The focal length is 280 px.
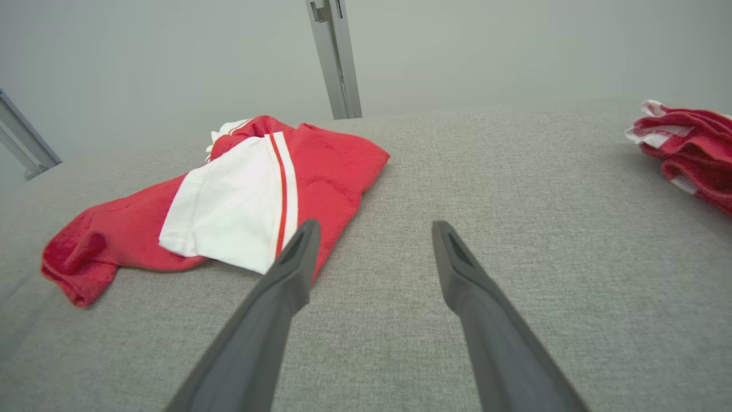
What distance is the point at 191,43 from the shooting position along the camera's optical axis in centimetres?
64.9

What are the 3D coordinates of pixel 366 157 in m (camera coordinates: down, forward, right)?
(-0.042, 0.255, 0.001)

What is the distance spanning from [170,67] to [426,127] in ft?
2.316

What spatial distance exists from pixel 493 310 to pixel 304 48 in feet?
2.307

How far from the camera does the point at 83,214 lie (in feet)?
0.768

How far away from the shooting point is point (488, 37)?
0.585m

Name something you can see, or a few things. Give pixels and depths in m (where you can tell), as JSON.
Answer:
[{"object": "garment", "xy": [241, 206], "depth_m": 0.221}, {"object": "cloth", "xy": [685, 149]}]

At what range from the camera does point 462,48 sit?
0.603 m

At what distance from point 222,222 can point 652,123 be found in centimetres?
35.3

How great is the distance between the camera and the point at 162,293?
204mm

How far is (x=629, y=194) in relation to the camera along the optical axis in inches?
8.41

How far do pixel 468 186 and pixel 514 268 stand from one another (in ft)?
0.279

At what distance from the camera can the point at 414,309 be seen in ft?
0.552

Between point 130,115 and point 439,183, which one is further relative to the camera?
point 130,115

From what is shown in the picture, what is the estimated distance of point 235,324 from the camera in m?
0.066

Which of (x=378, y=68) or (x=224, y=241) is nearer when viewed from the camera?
(x=224, y=241)

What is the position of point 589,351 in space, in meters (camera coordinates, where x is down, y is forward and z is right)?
(0.076, 0.139, 0.114)

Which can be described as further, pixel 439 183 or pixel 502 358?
pixel 439 183
